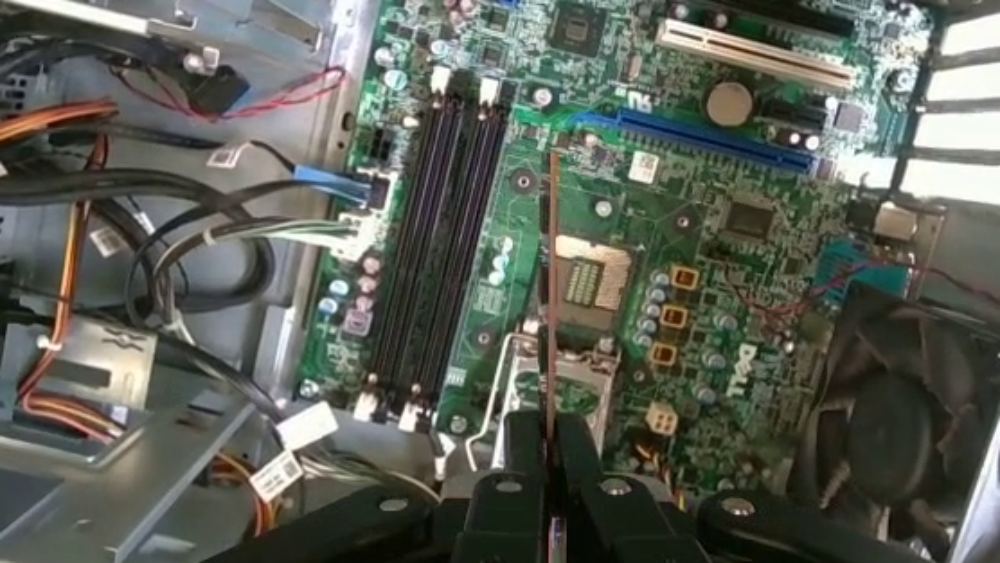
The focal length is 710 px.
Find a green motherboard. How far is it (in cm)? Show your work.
Pixel: (707, 87)
Endpoints: (357, 132), (839, 265)
Size in pixels = √((839 − 357)² + (265 − 132)²) = 500 px
Actual size ≈ 23.0 cm
Depth = focal length × actual size / size in pixels = 710 × 23.0 / 500 = 32.7 cm
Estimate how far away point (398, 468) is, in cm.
34.3
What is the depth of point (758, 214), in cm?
32.4
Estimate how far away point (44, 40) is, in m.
0.227
